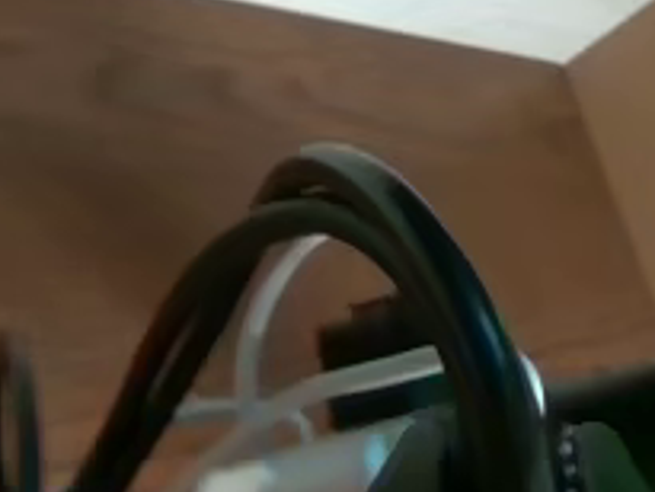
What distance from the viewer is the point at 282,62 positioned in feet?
2.70

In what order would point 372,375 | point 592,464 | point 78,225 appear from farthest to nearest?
point 78,225 > point 372,375 > point 592,464

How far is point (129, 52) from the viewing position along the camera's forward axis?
731 mm

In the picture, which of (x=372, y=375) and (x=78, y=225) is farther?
(x=78, y=225)

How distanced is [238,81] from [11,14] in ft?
0.55

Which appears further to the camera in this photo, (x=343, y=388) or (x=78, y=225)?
(x=78, y=225)

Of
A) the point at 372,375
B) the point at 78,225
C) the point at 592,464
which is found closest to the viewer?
the point at 592,464

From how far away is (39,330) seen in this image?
0.61 meters

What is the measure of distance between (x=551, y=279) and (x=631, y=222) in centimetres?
16.3

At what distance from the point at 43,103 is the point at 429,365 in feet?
1.77

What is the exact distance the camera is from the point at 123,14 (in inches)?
29.15

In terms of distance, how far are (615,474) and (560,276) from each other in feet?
2.86

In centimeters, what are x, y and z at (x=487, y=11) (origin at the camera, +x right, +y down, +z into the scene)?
(14.8, -21.7, 93.7)

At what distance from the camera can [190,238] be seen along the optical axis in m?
0.70

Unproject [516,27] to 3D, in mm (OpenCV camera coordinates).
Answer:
(184, -213, 988)

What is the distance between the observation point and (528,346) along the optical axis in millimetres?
861

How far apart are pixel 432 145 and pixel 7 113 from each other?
14.52 inches

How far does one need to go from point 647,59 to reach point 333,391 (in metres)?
0.92

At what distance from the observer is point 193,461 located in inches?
24.75

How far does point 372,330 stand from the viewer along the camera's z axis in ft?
0.62

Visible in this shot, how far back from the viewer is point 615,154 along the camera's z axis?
3.432 feet

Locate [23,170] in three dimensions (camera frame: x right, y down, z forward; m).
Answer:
(-0.174, -0.046, 0.646)
